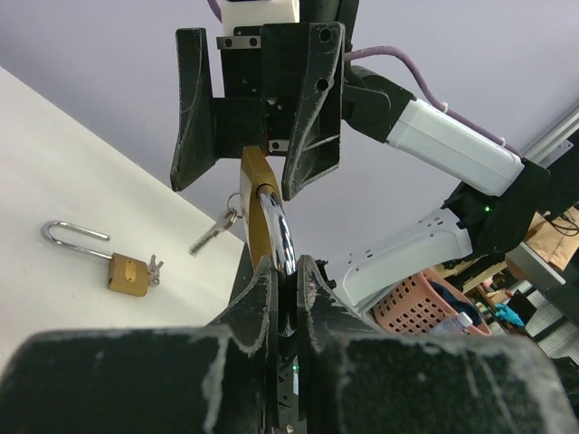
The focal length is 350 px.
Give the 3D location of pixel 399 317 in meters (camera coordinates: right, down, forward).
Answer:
(0.261, 0.255, 0.884)

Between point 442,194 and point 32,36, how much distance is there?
893mm

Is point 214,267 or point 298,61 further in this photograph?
point 214,267

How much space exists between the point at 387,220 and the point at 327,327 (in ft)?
2.567

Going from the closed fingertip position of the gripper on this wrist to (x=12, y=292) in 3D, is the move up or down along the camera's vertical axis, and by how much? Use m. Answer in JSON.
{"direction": "down", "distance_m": 0.055}

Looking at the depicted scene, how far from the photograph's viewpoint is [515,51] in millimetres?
674

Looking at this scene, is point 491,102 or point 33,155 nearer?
point 33,155

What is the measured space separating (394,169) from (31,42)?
76.2cm

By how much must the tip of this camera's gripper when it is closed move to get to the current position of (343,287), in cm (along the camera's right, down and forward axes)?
(6.8, 7.8, 33.0)

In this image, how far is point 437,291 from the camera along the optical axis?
0.916 meters

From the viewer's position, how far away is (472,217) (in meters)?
0.447

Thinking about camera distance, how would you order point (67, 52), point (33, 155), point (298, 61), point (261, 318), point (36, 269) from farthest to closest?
1. point (67, 52)
2. point (33, 155)
3. point (36, 269)
4. point (298, 61)
5. point (261, 318)

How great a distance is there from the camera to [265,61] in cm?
25.6

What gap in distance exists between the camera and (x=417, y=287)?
86.2 centimetres

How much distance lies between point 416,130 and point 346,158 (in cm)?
39.4

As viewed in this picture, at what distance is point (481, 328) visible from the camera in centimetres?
87.4

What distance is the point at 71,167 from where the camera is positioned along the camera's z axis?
1.775 feet

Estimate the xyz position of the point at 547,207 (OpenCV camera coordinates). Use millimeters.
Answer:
(611, -22, 844)

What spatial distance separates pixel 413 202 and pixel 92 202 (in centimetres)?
64.3

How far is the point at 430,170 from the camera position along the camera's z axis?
77.7cm

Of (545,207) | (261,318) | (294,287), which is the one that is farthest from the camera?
(545,207)

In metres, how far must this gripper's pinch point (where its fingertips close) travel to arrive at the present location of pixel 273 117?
0.166

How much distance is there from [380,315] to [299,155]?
2.600ft

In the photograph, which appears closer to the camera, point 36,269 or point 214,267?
point 36,269

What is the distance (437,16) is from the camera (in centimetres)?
64.7

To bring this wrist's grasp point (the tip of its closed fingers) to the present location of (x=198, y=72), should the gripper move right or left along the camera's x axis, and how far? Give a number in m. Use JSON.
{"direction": "left", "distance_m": 0.067}

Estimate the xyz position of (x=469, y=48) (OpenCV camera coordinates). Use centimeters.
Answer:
(33.4, -32.3, 67.1)
